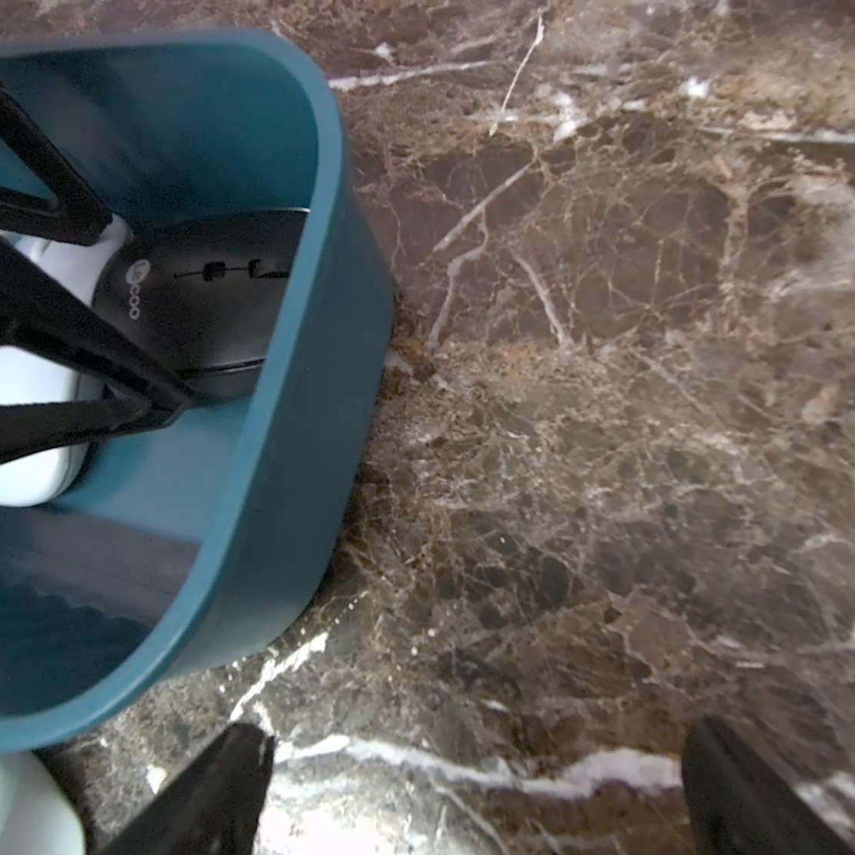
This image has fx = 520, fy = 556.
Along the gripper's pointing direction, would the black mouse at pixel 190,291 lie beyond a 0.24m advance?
no
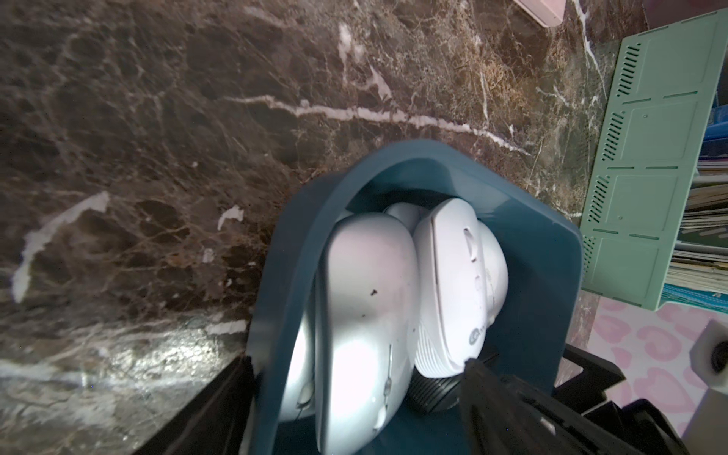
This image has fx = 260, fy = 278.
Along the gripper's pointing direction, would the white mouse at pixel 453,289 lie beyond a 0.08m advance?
no
